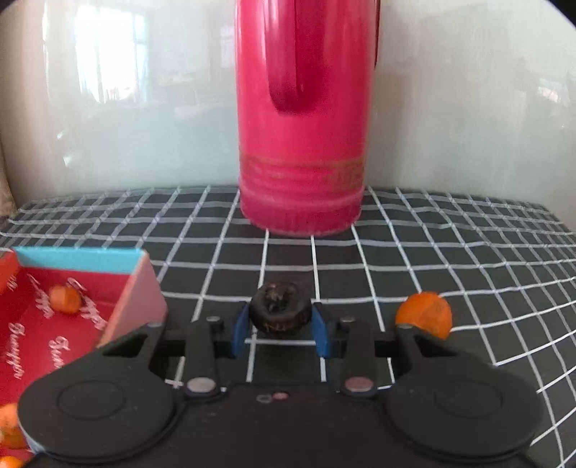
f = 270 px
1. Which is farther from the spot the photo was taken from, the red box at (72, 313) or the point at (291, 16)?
The red box at (72, 313).
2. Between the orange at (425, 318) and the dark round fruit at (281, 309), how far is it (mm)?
93 millimetres.
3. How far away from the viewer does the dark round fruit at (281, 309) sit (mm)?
132 millimetres.
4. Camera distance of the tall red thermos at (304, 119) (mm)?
209 millimetres.
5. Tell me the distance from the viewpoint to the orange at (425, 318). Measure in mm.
147 millimetres.
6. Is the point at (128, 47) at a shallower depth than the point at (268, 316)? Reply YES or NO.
NO.
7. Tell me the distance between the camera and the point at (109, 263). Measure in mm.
160 millimetres.
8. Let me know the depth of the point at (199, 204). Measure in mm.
327 millimetres.
